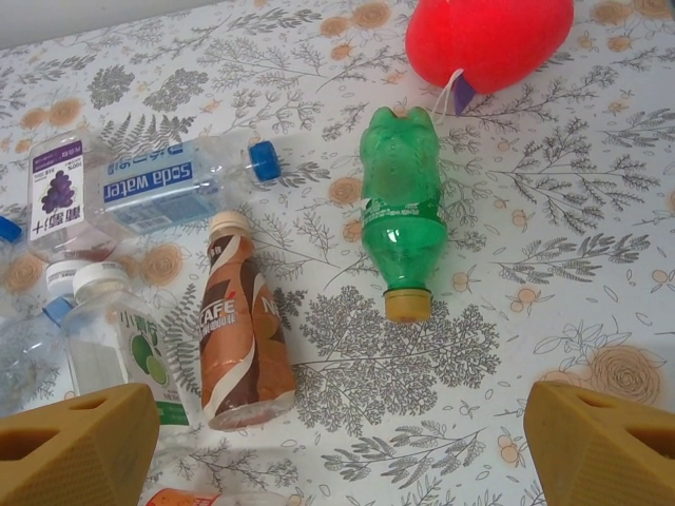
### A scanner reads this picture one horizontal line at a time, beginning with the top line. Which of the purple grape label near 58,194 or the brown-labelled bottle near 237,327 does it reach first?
the purple grape label

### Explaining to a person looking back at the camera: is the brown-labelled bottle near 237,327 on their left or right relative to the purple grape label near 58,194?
left

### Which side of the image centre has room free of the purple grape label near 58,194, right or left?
right

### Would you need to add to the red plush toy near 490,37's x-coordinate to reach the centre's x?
no

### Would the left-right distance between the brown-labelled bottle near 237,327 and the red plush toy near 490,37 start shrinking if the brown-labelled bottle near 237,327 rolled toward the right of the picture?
yes

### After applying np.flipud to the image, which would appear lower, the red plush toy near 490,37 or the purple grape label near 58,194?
the red plush toy

